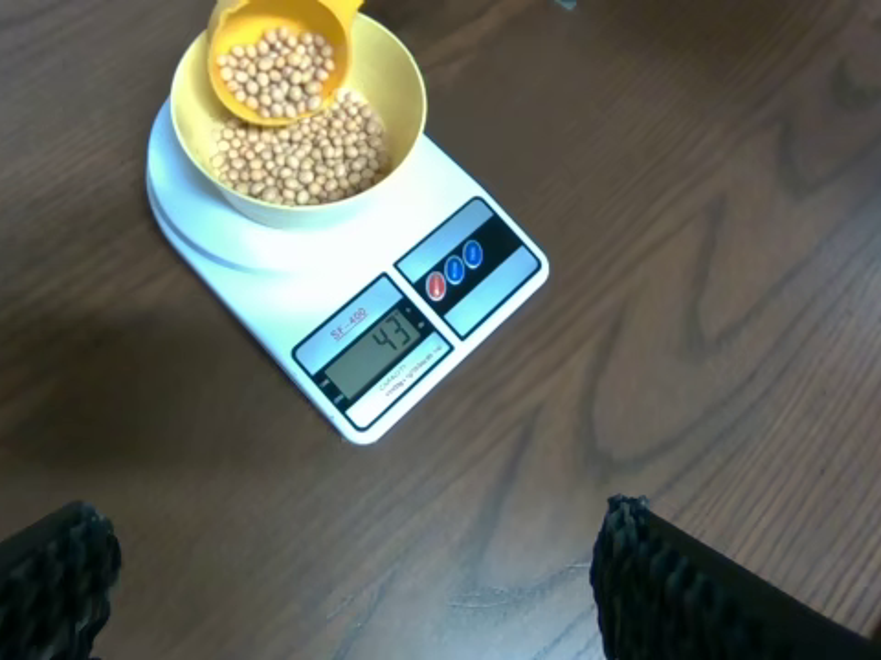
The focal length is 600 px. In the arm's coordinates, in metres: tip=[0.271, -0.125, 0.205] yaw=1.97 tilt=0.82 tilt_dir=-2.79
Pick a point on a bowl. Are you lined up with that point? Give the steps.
Bowl: at (401, 101)
Going straight down, the gripper lands at: (335, 550)
Error right in the picture ≈ 0.029 m
Error up in the picture ≈ 0.217 m
Picture right, in the arm's axes = (cos(yaw), sin(yaw)) = (cos(1.97), sin(1.97)) = (-0.389, 0.921)
Picture up, in the arm's axes = (-sin(yaw), cos(yaw)) = (-0.921, -0.389)
Move = error right · picture right + error up · picture up = 0.029 · (-0.389, 0.921) + 0.217 · (-0.921, -0.389) = (-0.211, -0.058) m
Target = tip + move = (0.271, -0.125) + (-0.211, -0.058) = (0.060, -0.183) m
Length of the move = √((-0.211)² + (-0.058)²) = 0.219 m
Lined up (within 0.02 m)? 0.219 ≥ 0.02, so no
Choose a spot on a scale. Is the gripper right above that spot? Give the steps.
Scale: at (257, 275)
Going straight down, the gripper lands at: (335, 550)
Error right in the picture ≈ -0.044 m
Error up in the picture ≈ 0.136 m
Picture right, in the arm's axes = (cos(yaw), sin(yaw)) = (cos(1.97), sin(1.97)) = (-0.389, 0.921)
Picture up, in the arm's axes = (-sin(yaw), cos(yaw)) = (-0.921, -0.389)
Move = error right · picture right + error up · picture up = -0.044 · (-0.389, 0.921) + 0.136 · (-0.921, -0.389) = (-0.108, -0.093) m
Target = tip + move = (0.271, -0.125) + (-0.108, -0.093) = (0.163, -0.218) m
Length of the move = √((-0.108)² + (-0.093)²) = 0.143 m
Lined up (within 0.02 m)? 0.143 ≥ 0.02, so no
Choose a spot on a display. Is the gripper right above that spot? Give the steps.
Display: at (384, 345)
Going straight down, the gripper lands at: (335, 550)
Error right in the picture ≈ 0.024 m
Error up in the picture ≈ 0.102 m
Picture right, in the arm's axes = (cos(yaw), sin(yaw)) = (cos(1.97), sin(1.97)) = (-0.389, 0.921)
Picture up, in the arm's axes = (-sin(yaw), cos(yaw)) = (-0.921, -0.389)
Move = error right · picture right + error up · picture up = 0.024 · (-0.389, 0.921) + 0.102 · (-0.921, -0.389) = (-0.103, -0.018) m
Target = tip + move = (0.271, -0.125) + (-0.103, -0.018) = (0.168, -0.143) m
Length of the move = √((-0.103)² + (-0.018)²) = 0.105 m
Lined up (within 0.02 m)? 0.105 ≥ 0.02, so no
